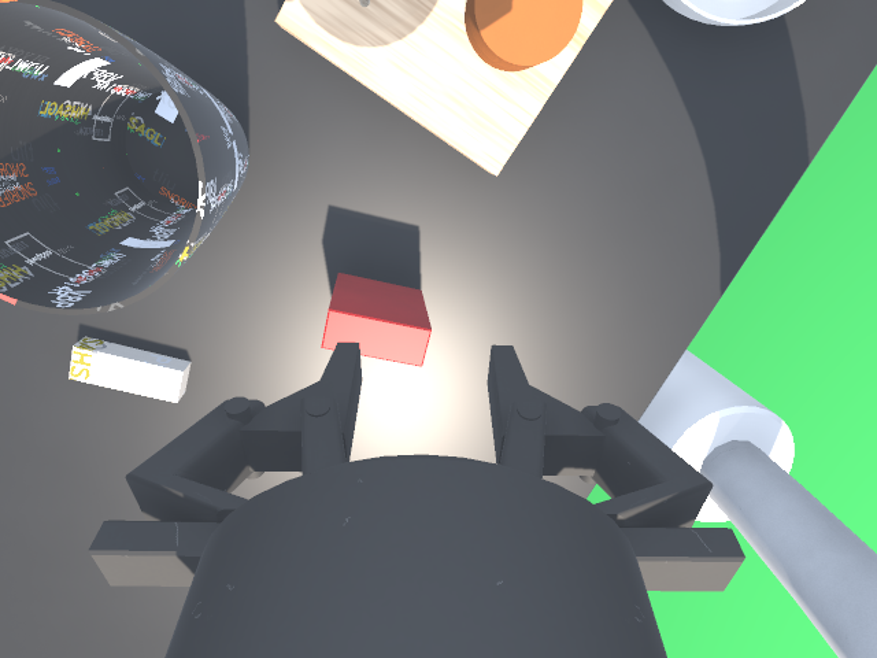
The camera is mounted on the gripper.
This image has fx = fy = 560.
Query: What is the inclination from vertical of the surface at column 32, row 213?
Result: about 6°
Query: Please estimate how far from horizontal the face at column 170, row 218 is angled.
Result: about 82°
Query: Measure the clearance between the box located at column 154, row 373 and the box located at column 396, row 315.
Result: about 8.9 cm
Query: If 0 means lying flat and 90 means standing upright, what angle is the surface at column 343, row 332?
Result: about 0°
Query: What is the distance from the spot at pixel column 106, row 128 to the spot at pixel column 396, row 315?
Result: about 16.1 cm
